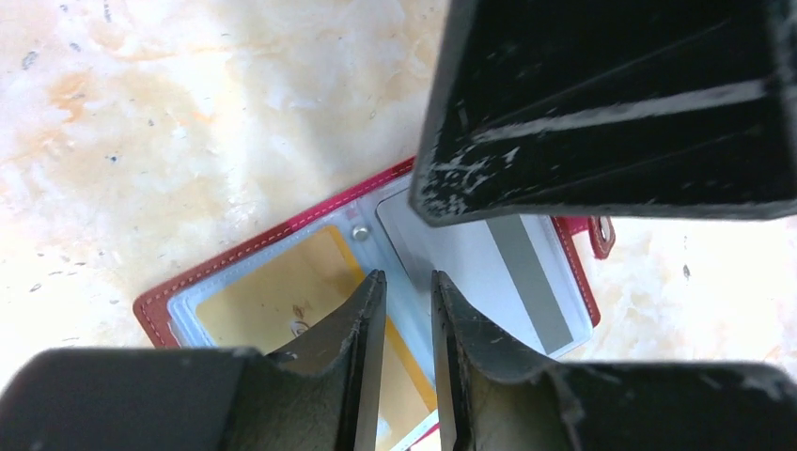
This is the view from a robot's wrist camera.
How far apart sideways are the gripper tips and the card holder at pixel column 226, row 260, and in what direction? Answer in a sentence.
The side offset from the fingertips to the card holder at pixel column 226, row 260 works out to 0.063 m to the left.
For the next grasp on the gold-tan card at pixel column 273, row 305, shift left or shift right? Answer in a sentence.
The gold-tan card at pixel column 273, row 305 is positioned to the gripper's left.
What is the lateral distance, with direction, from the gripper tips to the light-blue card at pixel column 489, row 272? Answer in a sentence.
The lateral move that lines the hand up with the light-blue card at pixel column 489, row 272 is 0.034 m to the right.
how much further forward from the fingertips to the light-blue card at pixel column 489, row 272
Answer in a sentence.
Only counting the approach direction, the light-blue card at pixel column 489, row 272 is forward of the fingertip plane by 0.010 m.
